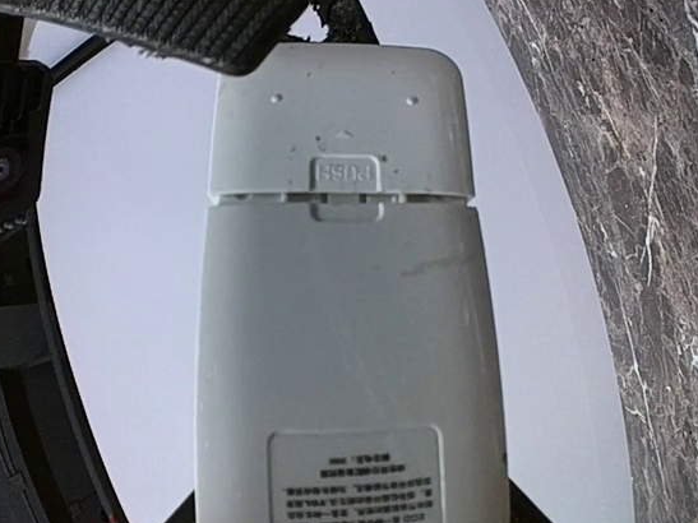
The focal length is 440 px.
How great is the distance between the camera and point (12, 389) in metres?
2.176

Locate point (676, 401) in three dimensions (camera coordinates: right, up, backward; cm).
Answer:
(30.6, -13.1, -31.5)

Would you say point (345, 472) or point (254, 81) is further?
point (254, 81)

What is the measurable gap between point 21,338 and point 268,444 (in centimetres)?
314.9

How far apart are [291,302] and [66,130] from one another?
960mm

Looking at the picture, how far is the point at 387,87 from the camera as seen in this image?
0.278 ft

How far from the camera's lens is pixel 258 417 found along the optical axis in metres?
0.064

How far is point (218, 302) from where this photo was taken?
7.1cm

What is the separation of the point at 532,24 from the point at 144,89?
66.5 centimetres

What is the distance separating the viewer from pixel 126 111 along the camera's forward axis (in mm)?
724

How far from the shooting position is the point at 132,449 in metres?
0.737

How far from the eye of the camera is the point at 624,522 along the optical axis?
514mm

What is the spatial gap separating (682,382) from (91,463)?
311.4 cm

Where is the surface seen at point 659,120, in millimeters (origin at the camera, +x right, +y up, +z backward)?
(214, 96, -238)

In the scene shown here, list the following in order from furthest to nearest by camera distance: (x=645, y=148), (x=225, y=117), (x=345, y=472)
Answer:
(x=645, y=148) → (x=225, y=117) → (x=345, y=472)

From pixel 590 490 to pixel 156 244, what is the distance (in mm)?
811

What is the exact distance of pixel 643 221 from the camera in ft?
1.035

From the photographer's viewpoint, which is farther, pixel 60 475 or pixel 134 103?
pixel 60 475

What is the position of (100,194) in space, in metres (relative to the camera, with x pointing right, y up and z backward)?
(-0.478, 0.127, -0.741)

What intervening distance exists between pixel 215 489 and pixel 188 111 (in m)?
0.738

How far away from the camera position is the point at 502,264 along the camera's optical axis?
565mm

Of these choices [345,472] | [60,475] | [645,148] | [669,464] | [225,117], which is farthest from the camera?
[60,475]

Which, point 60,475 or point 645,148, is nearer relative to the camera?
point 645,148
